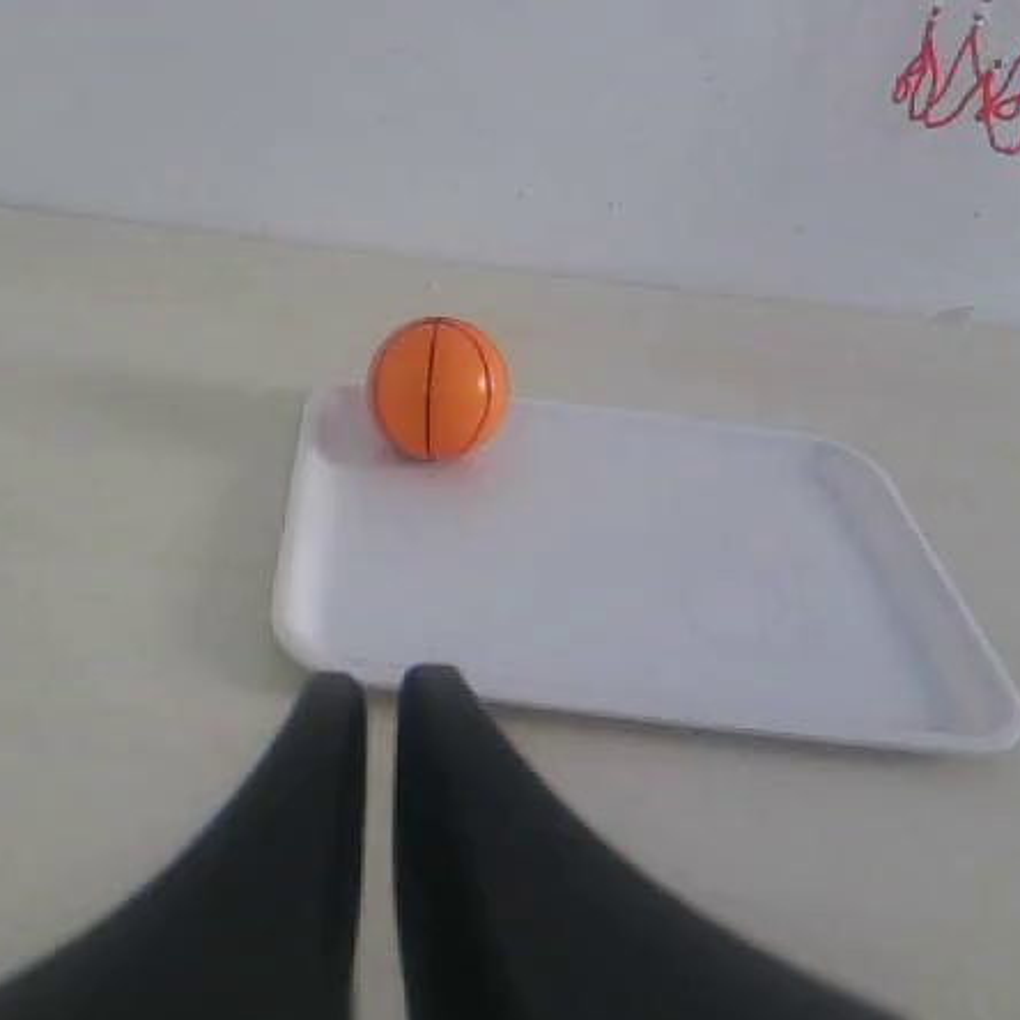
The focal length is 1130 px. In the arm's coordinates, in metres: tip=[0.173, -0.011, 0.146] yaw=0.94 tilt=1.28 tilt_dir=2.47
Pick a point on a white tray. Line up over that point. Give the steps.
White tray: at (685, 596)
Spot straight below the gripper: below the picture
Offset right in the picture ≈ 0.141 m
Offset up in the picture ≈ 0.248 m
Picture right, in the arm's axes = (cos(yaw), sin(yaw)) = (cos(0.94), sin(0.94)) = (0.590, 0.808)
Picture up, in the arm's axes = (-sin(yaw), cos(yaw)) = (-0.808, 0.590)
Move = offset right * picture right + offset up * picture up = 0.141 * (0.590, 0.808) + 0.248 * (-0.808, 0.590) = (-0.117, 0.260) m
New position = tip + move = (0.173, -0.011) + (-0.117, 0.260) = (0.056, 0.249) m
Distance to move = sqrt((-0.117)^2 + 0.260^2) = 0.285 m
Lined up before moving (within 0.02 m)? 0.285 >= 0.02, so no
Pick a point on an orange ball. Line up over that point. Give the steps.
Orange ball: at (437, 387)
Spot straight below the gripper: below the picture
Offset right in the picture ≈ 0.039 m
Offset up in the picture ≈ 0.312 m
Picture right, in the arm's axes = (cos(yaw), sin(yaw)) = (cos(0.94), sin(0.94)) = (0.590, 0.808)
Picture up, in the arm's axes = (-sin(yaw), cos(yaw)) = (-0.808, 0.590)
Move = offset right * picture right + offset up * picture up = 0.039 * (0.590, 0.808) + 0.312 * (-0.808, 0.590) = (-0.229, 0.216) m
New position = tip + move = (0.173, -0.011) + (-0.229, 0.216) = (-0.056, 0.205) m
Distance to move = sqrt((-0.229)^2 + 0.216^2) = 0.315 m
Lined up before moving (within 0.02 m)? 0.315 >= 0.02, so no
